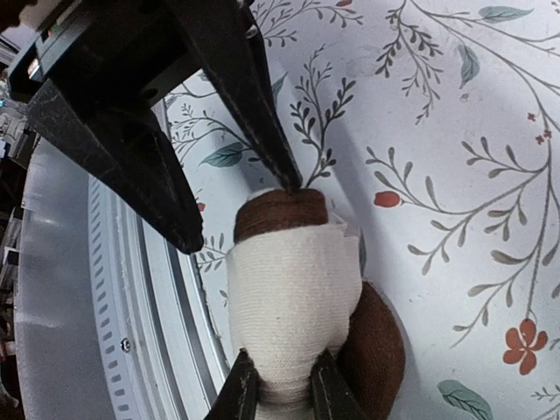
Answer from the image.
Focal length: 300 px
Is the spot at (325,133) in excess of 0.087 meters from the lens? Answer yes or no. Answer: yes
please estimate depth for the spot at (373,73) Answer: approximately 0.131 meters
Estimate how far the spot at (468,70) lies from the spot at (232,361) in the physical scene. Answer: approximately 0.174 meters
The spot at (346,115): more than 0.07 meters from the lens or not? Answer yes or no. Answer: yes
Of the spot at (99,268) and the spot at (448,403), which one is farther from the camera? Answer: the spot at (99,268)
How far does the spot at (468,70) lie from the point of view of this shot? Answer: approximately 0.106 meters
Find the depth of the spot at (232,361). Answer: approximately 0.129 meters
